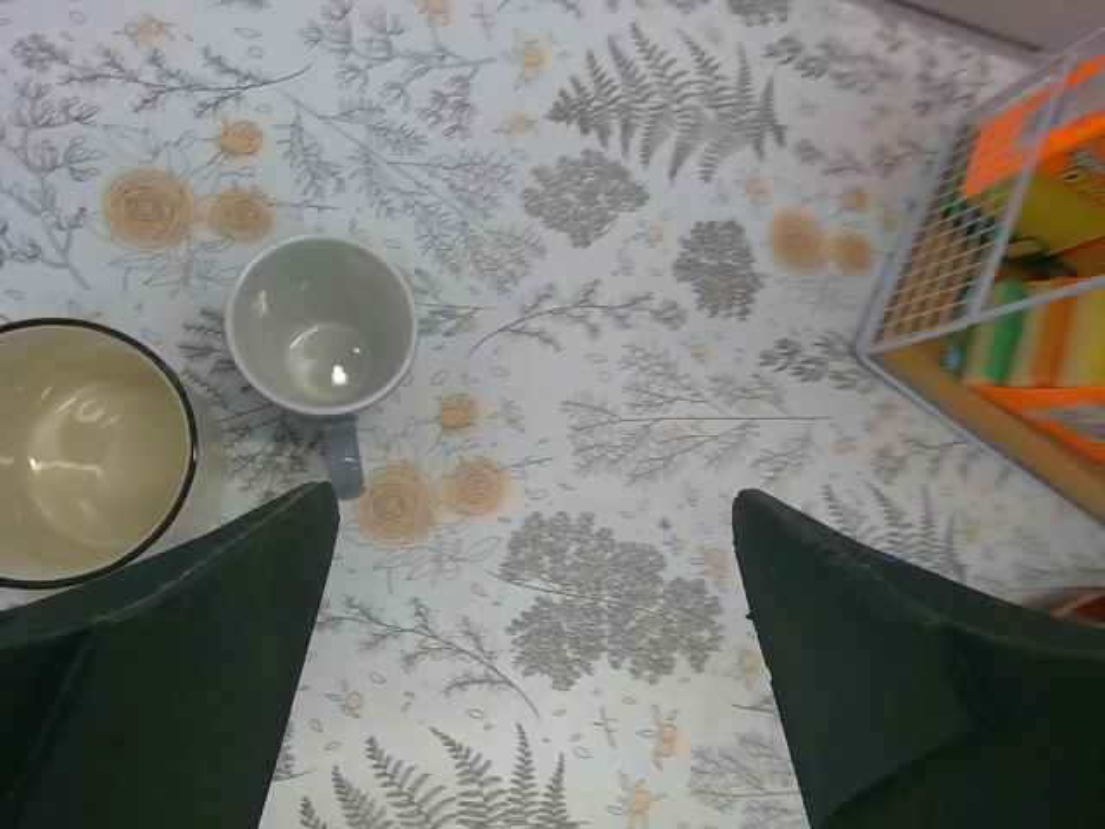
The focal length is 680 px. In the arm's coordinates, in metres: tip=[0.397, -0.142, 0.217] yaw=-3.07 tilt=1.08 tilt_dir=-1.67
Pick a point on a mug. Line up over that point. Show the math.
Mug: at (109, 448)
Spot straight below the gripper: (415, 521)
Offset right in the image ≈ -0.135 m
Offset up in the image ≈ 0.030 m
Image right, in the arm's axes = (cos(yaw), sin(yaw)) = (cos(-3.07), sin(-3.07)) = (-0.997, -0.072)
Image up, in the arm's axes = (-sin(yaw), cos(yaw)) = (0.072, -0.997)
Move = offset right × image right + offset up × image up = -0.135 × (-0.997, -0.072) + 0.030 × (0.072, -0.997) = (0.137, -0.020) m
Goal = tip + move = (0.397, -0.142) + (0.137, -0.020) = (0.534, -0.162) m
Distance to move = √(0.137² + (-0.020)²) = 0.138 m
Lined up before moving (within 0.02 m)? 0.138 ≥ 0.02, so no
